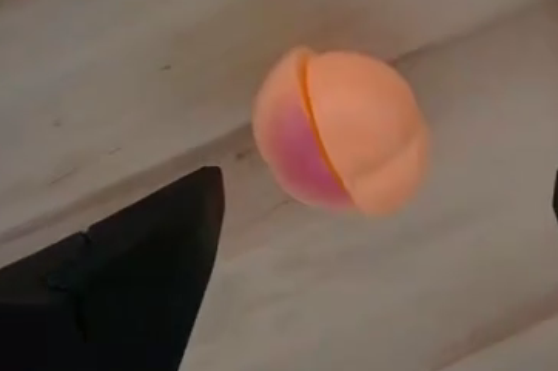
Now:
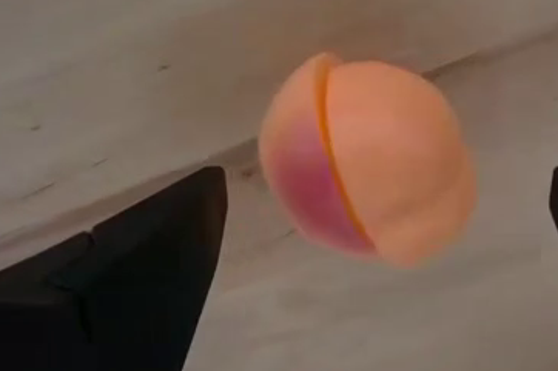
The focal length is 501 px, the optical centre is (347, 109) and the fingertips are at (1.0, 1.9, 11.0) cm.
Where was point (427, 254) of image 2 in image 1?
[396, 205]
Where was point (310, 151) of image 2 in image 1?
[298, 125]
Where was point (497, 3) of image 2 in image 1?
[440, 2]
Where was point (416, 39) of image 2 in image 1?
[375, 34]
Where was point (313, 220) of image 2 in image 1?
[303, 184]
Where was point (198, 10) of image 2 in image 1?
[194, 17]
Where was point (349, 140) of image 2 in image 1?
[329, 115]
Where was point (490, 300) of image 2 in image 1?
[455, 256]
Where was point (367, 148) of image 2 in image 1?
[343, 120]
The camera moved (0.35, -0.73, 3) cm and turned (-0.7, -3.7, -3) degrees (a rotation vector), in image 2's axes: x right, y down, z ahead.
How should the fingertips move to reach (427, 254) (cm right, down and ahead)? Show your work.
In image 1: (396, 205)
Lens distortion: small
Without the rotation = (396, 205) rotated by (0.7, 3.7, 3) degrees = (424, 203)
Shift in y = 203 - 254 = -51 px
Pixels from centre = 203 - 109 = 94 px
Depth = (focal length * move down - pixels from centre * move ahead) / shift = (501 * (-0.73) - 94 * 3) / (-51) = (-365.73 - 282) / (-51) = -647.73 / (-51) = 12.7 cm
Right of the camera = (x - centre x) * depth / focal length = (427 - 347) * 12.7 / 501 = 2.0 cm
Down from the camera = (y - centre y) * depth / focal length = (254 - 109) * 12.7 / 501 = 3.7 cm
From the fingertips = (right, down, depth) - fingertips = (2.0, 3.7, 12.7) - (1.0, 1.9, 11.0) = (1.0, 1.8, 1.7) cm
If I closed now, would that point be between the fingertips? no
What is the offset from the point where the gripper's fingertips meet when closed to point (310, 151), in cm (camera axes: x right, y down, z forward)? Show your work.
In image 1: (298, 125)
Lens distortion: small
Without the rotation = (298, 125) rotated by (0.7, 3.7, 3) degrees = (330, 117)
Shift in y = 117 - 151 = -34 px
Pixels from centre = 117 - 109 = 8 px
Depth = (focal length * move down - pixels from centre * move ahead) / shift = (501 * (-0.73) - 8 * 3) / (-34) = (-365.73 - 24) / (-34) = -389.73 / (-34) = 11.5 cm
Right of the camera = (x - centre x) * depth / focal length = (310 - 347) * 11.5 / 501 = -0.8 cm
Down from the camera = (y - centre y) * depth / focal length = (151 - 109) * 11.5 / 501 = 1.0 cm
From the fingertips = (right, down, depth) - fingertips = (-0.8, 1.0, 11.5) - (1.0, 1.9, 11.0) = (-1.8, -0.9, 0.5) cm
If I closed now, would that point be between the fingertips? maybe
